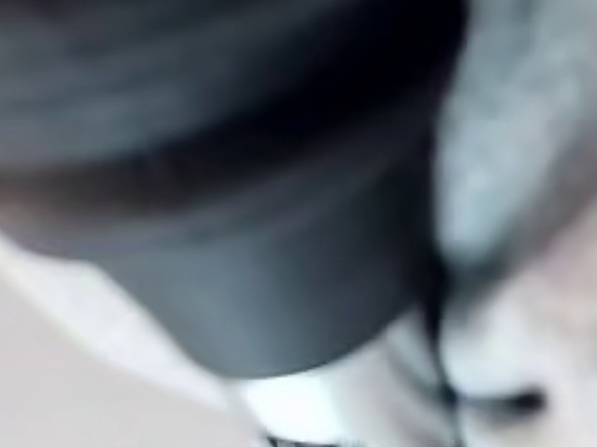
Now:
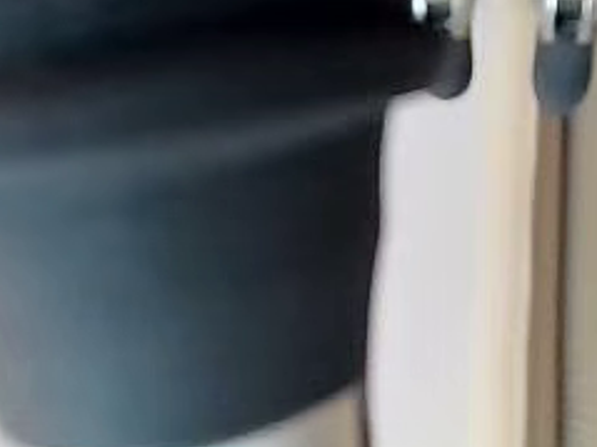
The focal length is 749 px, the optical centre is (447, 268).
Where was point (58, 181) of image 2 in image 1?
moved
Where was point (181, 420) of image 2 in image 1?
on the gripper
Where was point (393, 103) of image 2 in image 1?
moved
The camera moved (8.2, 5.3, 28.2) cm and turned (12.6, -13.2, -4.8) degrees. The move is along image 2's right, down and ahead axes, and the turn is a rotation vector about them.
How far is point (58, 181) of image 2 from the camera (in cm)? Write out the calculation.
In image 1: it moved, so can't triangulate
Estimated depth ≈ 4.8 cm
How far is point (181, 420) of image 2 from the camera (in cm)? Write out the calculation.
In image 1: it moves with the camera, so can't triangulate
Estimated depth ≈ 6.2 cm
